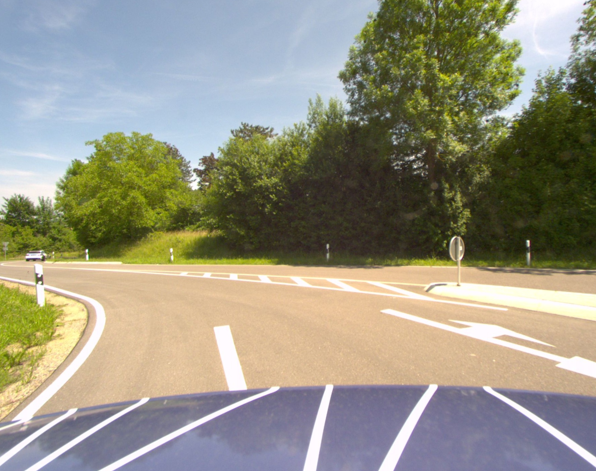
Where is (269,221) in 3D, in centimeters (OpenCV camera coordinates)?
(-184, -98, 2173)

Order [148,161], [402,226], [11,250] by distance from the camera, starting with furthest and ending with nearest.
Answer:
[11,250] → [148,161] → [402,226]

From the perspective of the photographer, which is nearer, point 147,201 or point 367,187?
point 367,187

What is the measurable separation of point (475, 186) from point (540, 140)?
3297mm

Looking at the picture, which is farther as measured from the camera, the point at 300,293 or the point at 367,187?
the point at 367,187

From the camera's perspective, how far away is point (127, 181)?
95.6 ft

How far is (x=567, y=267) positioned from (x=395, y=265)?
655cm

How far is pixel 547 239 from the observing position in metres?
12.7

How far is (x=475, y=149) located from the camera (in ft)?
51.6

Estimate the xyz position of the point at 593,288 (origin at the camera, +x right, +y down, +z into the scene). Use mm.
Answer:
(7983, 1431, 7497)

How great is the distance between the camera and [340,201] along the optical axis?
1905cm

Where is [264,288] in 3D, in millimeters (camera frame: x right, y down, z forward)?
(-961, 1630, 9628)

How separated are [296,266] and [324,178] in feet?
17.2

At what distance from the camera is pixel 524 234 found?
522 inches

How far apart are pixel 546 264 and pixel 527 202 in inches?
118

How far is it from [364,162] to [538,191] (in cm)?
916

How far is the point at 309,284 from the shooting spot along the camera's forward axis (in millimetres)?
10018

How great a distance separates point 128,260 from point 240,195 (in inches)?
401

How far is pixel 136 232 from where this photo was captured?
34051 mm

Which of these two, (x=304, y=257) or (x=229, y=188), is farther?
(x=229, y=188)

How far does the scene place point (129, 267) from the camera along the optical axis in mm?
21078

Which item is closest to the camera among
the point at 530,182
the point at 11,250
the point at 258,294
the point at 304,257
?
the point at 258,294

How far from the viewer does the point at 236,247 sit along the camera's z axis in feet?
78.9
